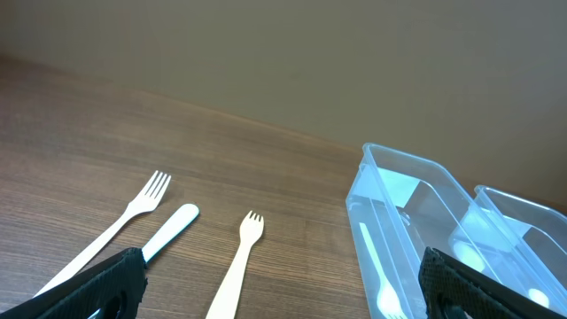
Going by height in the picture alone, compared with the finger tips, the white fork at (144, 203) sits higher.
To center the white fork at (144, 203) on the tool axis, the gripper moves 0.159 m to the left and 0.117 m down.
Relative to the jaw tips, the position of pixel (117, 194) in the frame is higher.
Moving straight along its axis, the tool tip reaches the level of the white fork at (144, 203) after 0.203 m.
